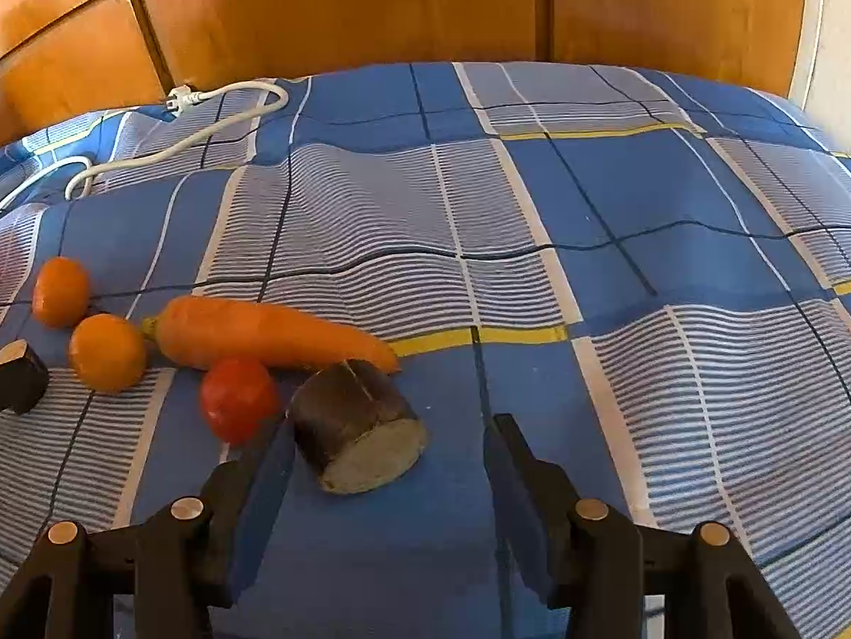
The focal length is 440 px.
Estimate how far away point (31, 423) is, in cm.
15.8
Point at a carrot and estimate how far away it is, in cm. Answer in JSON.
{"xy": [196, 329], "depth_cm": 15.6}
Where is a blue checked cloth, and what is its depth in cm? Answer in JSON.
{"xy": [706, 313], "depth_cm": 14.9}
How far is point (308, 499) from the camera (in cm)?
12.8
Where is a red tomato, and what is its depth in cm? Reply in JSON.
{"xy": [236, 394], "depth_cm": 13.7}
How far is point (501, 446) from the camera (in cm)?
9.8
